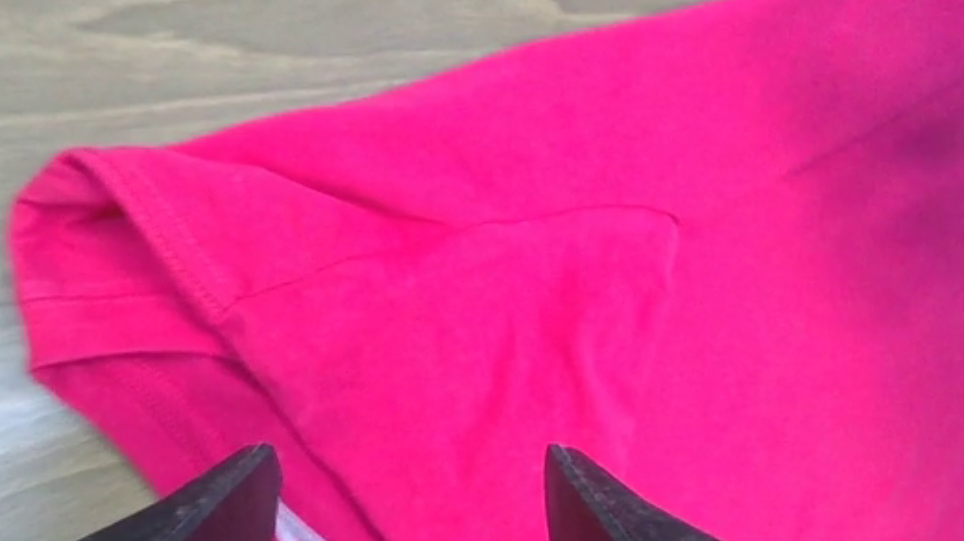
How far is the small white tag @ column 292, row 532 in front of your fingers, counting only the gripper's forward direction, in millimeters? 34 millimeters
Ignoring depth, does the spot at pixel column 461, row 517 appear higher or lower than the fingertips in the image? lower
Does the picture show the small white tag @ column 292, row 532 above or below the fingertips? below
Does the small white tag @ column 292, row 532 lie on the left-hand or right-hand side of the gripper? left
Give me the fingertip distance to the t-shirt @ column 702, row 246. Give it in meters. 0.243 meters
